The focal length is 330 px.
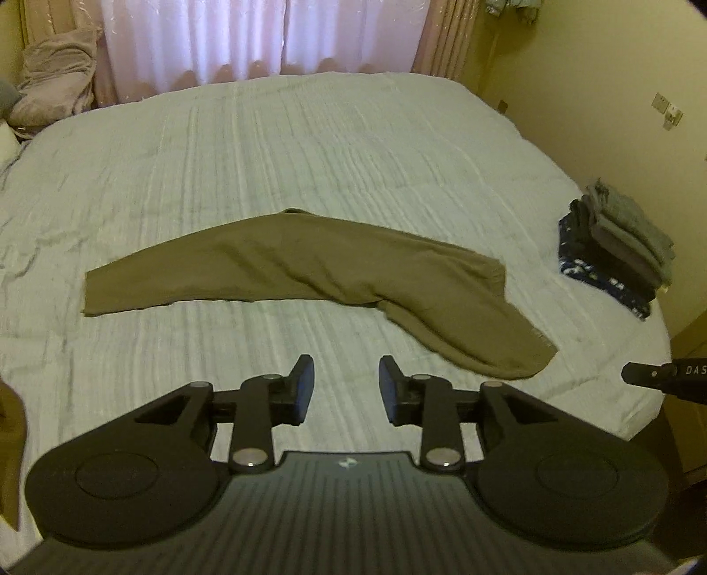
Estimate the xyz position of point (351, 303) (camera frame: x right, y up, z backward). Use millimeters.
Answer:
(6, -35, -537)

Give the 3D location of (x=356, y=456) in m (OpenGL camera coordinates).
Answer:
(0.002, -0.036, -0.061)

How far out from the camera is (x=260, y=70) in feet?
4.75

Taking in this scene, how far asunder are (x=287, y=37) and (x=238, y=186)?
1.25 meters

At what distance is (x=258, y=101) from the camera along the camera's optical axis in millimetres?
930

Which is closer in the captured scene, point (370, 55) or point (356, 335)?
point (356, 335)

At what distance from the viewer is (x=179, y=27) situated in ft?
3.54

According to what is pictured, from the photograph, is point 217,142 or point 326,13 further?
point 326,13

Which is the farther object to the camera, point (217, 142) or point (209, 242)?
point (217, 142)

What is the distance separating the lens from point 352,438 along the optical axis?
39.5 centimetres

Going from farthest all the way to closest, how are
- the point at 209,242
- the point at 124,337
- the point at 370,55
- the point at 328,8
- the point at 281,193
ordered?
the point at 370,55 > the point at 328,8 > the point at 281,193 > the point at 209,242 > the point at 124,337

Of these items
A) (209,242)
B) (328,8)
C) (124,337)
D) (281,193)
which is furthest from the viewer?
(328,8)

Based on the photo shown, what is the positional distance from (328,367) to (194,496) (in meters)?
0.42

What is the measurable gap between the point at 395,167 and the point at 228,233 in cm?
45.2

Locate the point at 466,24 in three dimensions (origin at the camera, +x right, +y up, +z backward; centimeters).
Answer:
(72.8, 158.0, -147.6)

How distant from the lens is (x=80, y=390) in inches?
14.00

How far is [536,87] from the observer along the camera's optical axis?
164.2 cm

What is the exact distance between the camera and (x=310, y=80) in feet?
3.52

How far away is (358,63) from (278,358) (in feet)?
5.76

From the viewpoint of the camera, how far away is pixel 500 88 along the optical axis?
1925 mm

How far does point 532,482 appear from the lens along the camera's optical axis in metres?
0.05

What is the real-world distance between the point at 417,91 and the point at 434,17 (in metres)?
0.86

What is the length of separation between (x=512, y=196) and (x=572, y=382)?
0.52 m
